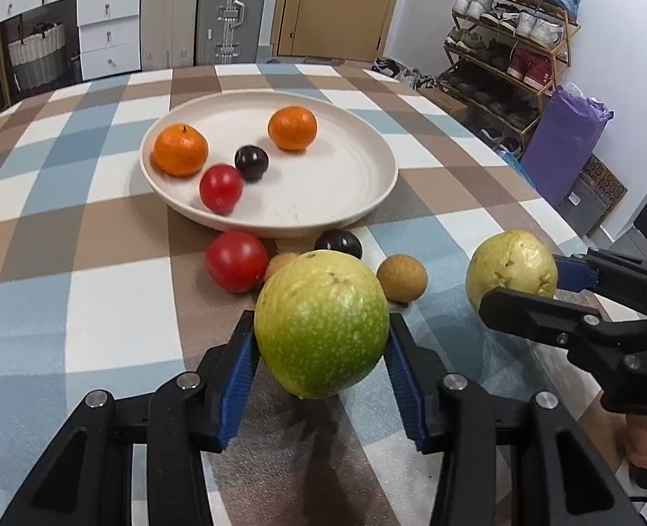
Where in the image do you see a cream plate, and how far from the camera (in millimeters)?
[331, 181], 289 millimeters

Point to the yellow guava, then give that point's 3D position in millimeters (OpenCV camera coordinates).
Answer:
(511, 271), at (102, 6, 152)

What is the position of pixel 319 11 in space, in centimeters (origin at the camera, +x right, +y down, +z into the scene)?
(-2.8, -207.7, 206.3)

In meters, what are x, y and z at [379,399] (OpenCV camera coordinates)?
(0.032, 0.078, 0.170)

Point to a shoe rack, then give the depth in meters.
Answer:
(508,51), 1.388 meters

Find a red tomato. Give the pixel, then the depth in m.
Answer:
[220,189], 0.223 m

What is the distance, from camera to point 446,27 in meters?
1.898

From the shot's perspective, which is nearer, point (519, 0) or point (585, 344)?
point (585, 344)

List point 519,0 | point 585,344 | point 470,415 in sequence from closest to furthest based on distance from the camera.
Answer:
1. point 470,415
2. point 585,344
3. point 519,0

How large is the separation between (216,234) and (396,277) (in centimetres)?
13.6

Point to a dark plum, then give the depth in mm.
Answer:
(251, 163), 259 mm

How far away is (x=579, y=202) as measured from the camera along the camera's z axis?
1.361 meters

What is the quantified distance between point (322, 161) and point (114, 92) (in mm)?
358

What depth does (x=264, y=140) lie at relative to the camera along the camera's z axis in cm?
31.8

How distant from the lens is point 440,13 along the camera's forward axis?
74.47 inches

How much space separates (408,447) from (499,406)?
0.104m

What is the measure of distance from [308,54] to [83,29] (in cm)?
188.9

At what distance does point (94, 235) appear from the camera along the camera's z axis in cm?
20.7

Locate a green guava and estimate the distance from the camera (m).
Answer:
(321,323), 0.104 m

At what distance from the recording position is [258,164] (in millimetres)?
261

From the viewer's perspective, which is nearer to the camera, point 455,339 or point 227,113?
point 455,339

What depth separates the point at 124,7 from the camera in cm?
112.8

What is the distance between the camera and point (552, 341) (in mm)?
132
